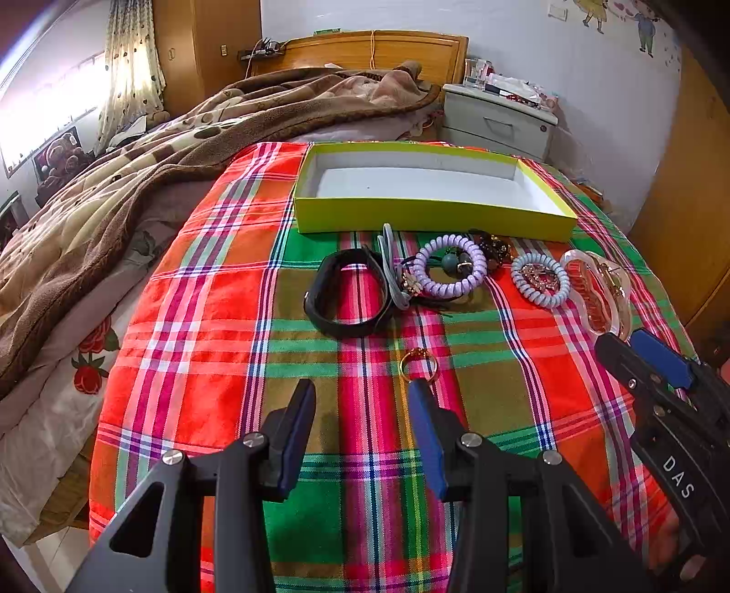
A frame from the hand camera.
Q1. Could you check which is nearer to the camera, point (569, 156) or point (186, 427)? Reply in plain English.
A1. Point (186, 427) is closer to the camera.

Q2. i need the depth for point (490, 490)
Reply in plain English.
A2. The depth is 5.6cm.

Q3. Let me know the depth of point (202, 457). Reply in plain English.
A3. Around 7.0cm.

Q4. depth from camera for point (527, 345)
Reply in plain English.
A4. Point (527, 345) sits about 16.2cm away.

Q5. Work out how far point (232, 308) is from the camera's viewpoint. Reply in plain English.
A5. I'd say 17.7cm.

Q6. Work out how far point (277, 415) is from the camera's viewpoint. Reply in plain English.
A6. Roughly 9.2cm from the viewpoint.

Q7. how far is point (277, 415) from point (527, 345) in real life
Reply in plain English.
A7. Roughly 15.7cm in a straight line.

